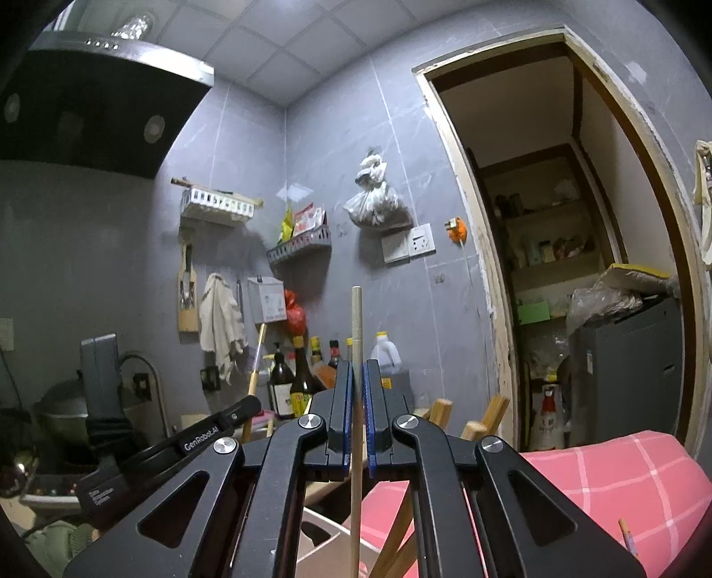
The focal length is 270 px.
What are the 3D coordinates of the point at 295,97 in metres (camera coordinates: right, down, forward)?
(-0.330, -1.137, 1.227)

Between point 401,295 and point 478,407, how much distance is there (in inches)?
15.96

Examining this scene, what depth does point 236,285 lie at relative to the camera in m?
0.912

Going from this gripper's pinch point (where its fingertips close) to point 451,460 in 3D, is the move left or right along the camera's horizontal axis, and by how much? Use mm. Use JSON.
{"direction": "right", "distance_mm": 26}

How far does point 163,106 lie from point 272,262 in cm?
72.5

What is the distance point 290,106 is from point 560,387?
91.61 inches

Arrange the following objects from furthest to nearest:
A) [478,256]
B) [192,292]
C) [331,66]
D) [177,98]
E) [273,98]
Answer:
[273,98] → [331,66] → [192,292] → [478,256] → [177,98]

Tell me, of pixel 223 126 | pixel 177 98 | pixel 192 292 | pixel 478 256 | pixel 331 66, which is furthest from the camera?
pixel 331 66

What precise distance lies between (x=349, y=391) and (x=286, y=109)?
1675mm

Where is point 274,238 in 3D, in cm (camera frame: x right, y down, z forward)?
(-33.2, -24.5, 109.9)

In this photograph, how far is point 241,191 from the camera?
992mm

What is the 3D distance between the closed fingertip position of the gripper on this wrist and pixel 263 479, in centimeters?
7.8

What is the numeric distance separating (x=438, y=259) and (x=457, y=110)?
1271 mm

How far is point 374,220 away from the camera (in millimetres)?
802

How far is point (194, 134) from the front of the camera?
2.697 feet

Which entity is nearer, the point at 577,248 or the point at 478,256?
the point at 478,256

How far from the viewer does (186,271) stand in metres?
0.754

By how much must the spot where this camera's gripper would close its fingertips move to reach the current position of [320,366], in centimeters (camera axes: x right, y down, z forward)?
(-9.6, 16.6, 64.6)

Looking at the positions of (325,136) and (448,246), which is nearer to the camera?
(448,246)

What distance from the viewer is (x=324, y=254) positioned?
1021 mm

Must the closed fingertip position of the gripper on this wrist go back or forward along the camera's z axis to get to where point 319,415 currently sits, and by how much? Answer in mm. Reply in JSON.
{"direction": "back", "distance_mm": 44}

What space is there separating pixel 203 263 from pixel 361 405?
2.907 ft

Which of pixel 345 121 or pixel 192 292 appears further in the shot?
pixel 345 121

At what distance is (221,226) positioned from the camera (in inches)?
35.35

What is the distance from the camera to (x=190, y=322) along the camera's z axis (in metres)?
0.737

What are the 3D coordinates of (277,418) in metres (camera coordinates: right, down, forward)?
(-0.254, 0.405, 0.822)

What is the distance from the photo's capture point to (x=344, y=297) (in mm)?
957
